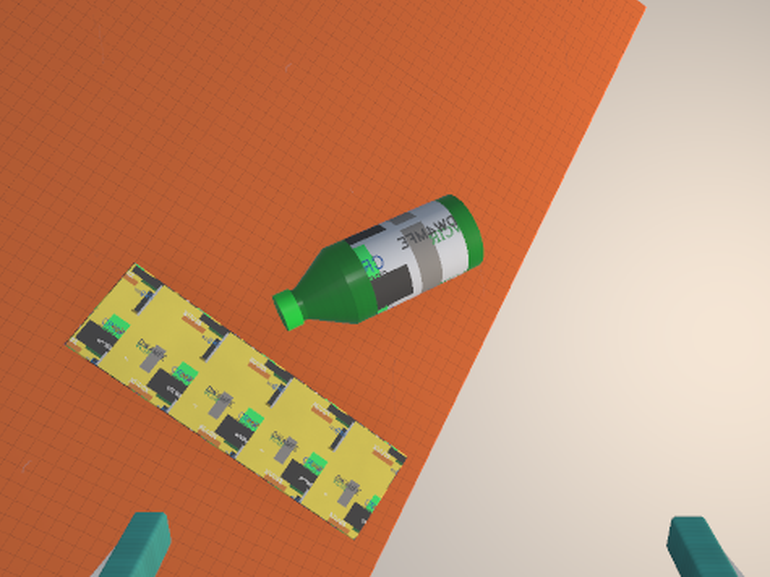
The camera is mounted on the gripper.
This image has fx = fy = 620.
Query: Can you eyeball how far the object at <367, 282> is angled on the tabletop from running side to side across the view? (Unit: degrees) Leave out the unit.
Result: 26
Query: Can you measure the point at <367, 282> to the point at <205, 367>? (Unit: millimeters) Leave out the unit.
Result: 129
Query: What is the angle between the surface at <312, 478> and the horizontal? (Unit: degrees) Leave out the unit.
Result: 0
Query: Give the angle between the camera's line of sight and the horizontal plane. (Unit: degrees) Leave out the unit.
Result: 75
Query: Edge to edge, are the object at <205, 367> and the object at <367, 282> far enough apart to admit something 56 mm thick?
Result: No.
